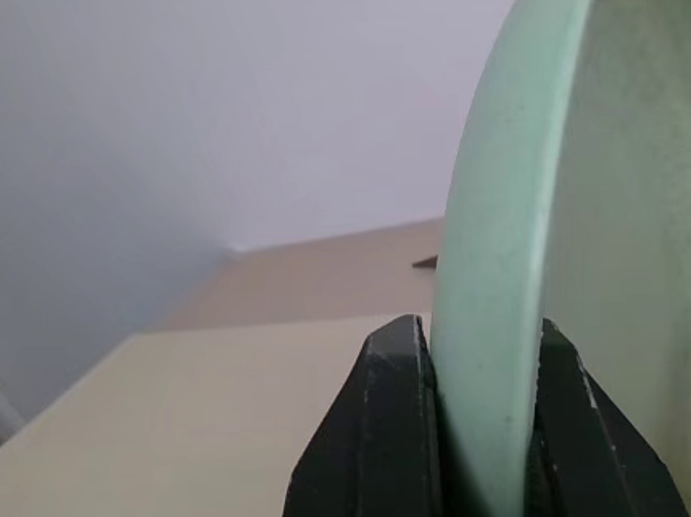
depth order the spot at (675, 99) vs the spot at (567, 385) - farther	spot at (675, 99)
depth order the spot at (488, 382) vs the spot at (661, 208) - farther	spot at (661, 208)
depth to the spot at (561, 4) (cm)	7
